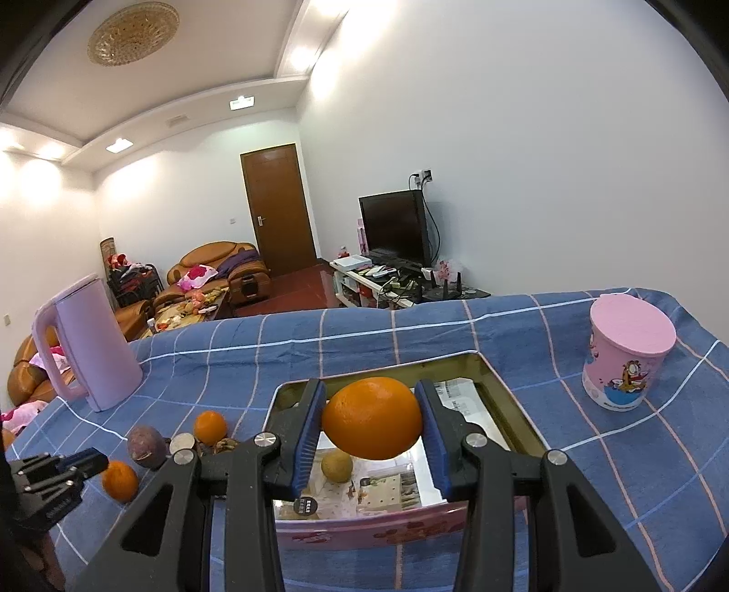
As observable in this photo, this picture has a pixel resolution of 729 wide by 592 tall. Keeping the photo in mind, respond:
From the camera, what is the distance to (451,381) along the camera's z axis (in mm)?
274

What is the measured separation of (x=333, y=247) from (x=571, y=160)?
3189mm

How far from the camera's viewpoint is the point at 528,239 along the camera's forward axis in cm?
100.9

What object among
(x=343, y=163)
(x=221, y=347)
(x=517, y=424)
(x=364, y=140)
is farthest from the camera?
(x=343, y=163)

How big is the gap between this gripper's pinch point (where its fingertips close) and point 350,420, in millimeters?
36

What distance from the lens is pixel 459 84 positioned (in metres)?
0.962

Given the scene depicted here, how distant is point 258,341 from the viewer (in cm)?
35.3

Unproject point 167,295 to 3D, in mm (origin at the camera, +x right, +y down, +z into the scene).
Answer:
(-2371, -215, 2691)

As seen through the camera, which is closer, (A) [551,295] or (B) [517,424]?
(B) [517,424]

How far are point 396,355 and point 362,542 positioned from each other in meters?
0.203

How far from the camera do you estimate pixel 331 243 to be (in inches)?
144.74

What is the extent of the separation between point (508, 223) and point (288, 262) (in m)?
3.702

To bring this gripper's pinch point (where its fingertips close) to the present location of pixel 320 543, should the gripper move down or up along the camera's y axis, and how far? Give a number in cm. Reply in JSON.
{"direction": "down", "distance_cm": 11.0}

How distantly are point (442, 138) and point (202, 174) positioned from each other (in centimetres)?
371.5

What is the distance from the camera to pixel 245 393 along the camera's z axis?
31.9 centimetres

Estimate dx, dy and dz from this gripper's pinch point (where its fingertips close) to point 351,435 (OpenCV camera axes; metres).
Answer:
(-0.007, 0.007, -0.036)

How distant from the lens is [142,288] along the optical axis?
286.2 cm

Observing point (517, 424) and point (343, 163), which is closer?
point (517, 424)

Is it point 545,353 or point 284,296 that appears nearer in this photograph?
point 545,353

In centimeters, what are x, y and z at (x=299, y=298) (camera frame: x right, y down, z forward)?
(-78.2, -17.0, 311.7)

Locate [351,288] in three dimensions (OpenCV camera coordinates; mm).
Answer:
(-131, -205, 2219)

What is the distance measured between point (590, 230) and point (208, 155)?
4.567 meters

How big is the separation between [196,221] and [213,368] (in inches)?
163.02

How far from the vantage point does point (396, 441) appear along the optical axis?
0.302 feet

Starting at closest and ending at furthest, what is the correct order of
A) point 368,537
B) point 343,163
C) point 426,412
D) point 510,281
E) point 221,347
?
point 426,412, point 368,537, point 221,347, point 510,281, point 343,163

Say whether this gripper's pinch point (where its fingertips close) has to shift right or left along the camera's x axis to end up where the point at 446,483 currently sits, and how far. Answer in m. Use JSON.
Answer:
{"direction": "right", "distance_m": 0.020}

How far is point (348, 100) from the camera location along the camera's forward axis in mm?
1992
